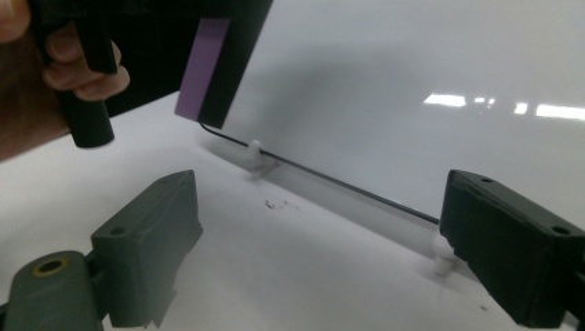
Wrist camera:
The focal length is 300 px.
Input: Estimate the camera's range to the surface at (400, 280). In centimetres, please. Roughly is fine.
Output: 17
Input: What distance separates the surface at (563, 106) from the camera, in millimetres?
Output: 143
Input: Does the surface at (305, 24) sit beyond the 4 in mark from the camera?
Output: yes
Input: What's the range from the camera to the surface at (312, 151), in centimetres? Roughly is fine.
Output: 23
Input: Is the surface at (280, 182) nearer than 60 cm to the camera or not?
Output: yes
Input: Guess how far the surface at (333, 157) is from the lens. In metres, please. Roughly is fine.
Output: 0.22
